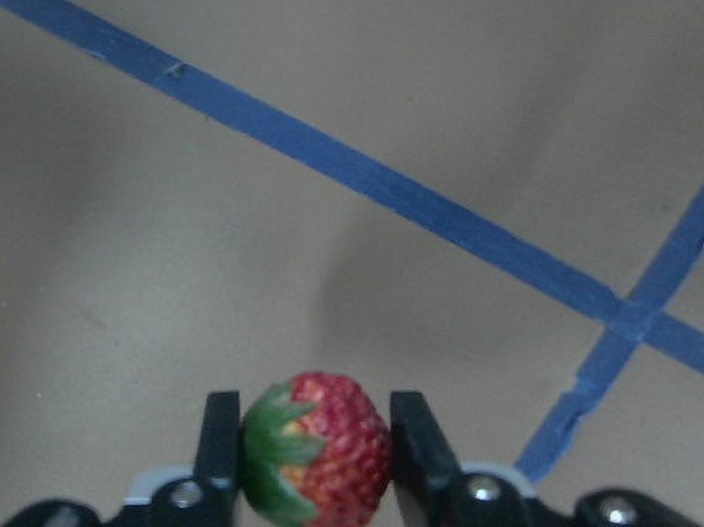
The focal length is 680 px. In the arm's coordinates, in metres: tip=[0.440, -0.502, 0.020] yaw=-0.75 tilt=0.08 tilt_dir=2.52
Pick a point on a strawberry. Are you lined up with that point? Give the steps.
Strawberry: pixel (314, 459)
Where the gripper would land: (315, 434)
Error right in the picture ~ 0.001 m
Error up in the picture ~ 0.009 m (as if seen from straight overhead; perspective puts the point's pixel below the landing spot)
Picture right, in the arm's axes = (cos(yaw), sin(yaw)) = (cos(-0.75), sin(-0.75)) = (0.732, -0.682)
Picture up, in the arm's axes = (-sin(yaw), cos(yaw)) = (0.682, 0.732)
Move = error right * picture right + error up * picture up = 0.001 * (0.732, -0.682) + 0.009 * (0.682, 0.732) = (0.007, 0.006) m
Target = tip + move = (0.440, -0.502) + (0.007, 0.006) = (0.447, -0.496) m
Distance to move = sqrt(0.007**2 + 0.006**2) = 0.009 m
Lined up (within 0.02 m)? 0.009 < 0.02, so yes
